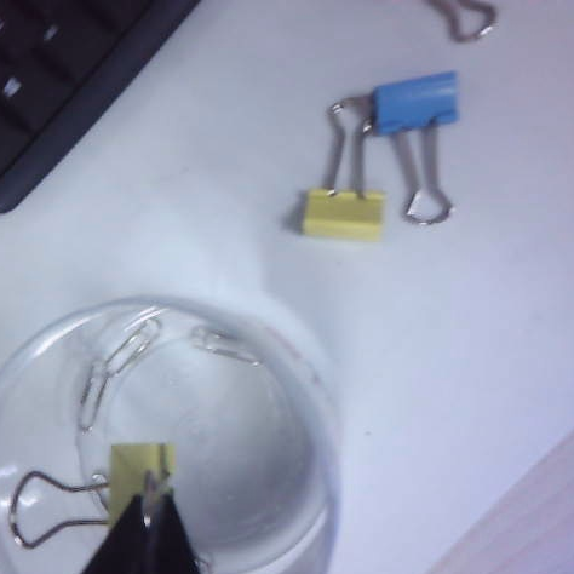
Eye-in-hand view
The width of the yellow clip at 342,214 is 1.7 cm.
A gripper closing on the blue clip at 414,103 needs an opening of about 1.6 cm.
Judging from the image, the yellow clip at 342,214 is about 2.5 cm long.
From the blue clip at 414,103 to the yellow clip at 342,214 it is 4.3 cm.
